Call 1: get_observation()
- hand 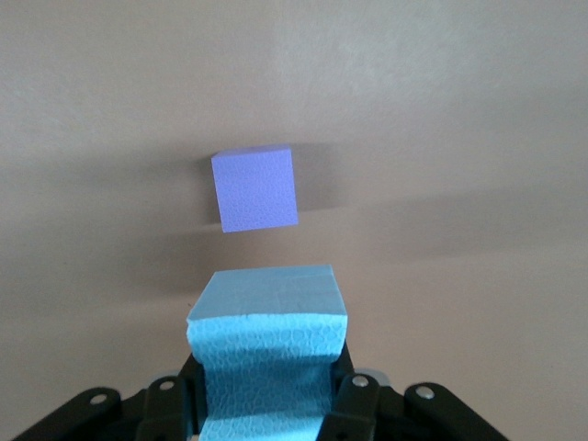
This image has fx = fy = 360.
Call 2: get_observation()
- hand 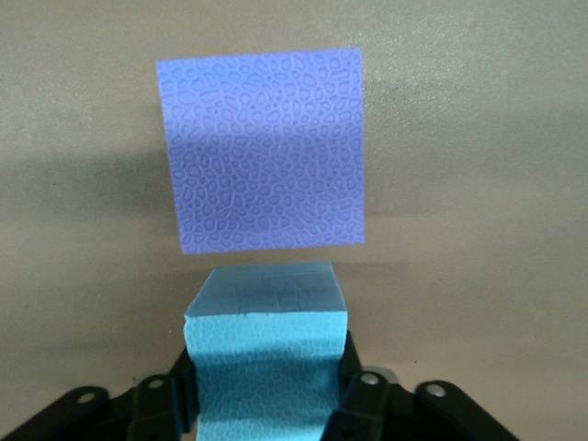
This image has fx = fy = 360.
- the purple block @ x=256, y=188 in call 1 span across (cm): 5.9
